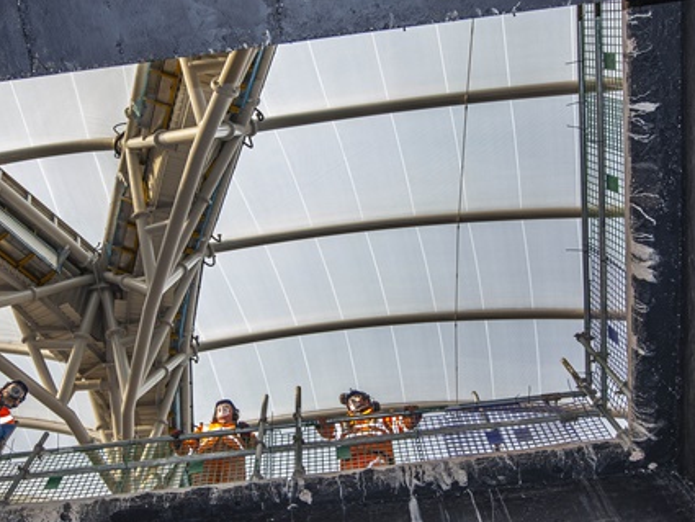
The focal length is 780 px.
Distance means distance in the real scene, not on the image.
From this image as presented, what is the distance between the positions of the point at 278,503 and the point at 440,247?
9.28 m

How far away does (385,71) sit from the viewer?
10903mm

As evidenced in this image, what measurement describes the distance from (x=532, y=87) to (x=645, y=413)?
766cm

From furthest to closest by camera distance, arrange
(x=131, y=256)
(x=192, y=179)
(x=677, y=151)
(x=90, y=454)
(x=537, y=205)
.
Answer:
(x=537, y=205)
(x=131, y=256)
(x=192, y=179)
(x=90, y=454)
(x=677, y=151)

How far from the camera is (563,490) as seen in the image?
439cm

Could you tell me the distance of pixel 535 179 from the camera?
12186mm

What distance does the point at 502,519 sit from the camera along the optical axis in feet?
13.7

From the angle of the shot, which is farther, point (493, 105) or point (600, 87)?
point (493, 105)

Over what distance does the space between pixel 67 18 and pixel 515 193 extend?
10.3 meters

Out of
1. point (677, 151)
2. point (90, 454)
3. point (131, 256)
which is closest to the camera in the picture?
point (677, 151)

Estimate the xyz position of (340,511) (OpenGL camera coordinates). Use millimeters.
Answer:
(-41, -1393, -4350)

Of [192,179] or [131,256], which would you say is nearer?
[192,179]

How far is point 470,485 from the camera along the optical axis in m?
4.41

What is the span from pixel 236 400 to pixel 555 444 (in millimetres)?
11549

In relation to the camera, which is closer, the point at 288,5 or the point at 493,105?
the point at 288,5

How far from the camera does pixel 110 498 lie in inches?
172

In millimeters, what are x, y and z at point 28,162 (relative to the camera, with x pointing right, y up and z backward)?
(-4760, 1466, -11344)

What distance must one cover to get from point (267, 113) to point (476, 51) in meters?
3.08

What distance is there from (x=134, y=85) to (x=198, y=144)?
1.46m

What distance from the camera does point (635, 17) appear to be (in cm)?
366

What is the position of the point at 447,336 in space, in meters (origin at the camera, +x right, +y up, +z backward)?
(1.85, -1.40, -14.64)

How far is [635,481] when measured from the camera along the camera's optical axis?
14.4 ft

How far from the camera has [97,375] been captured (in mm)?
11666
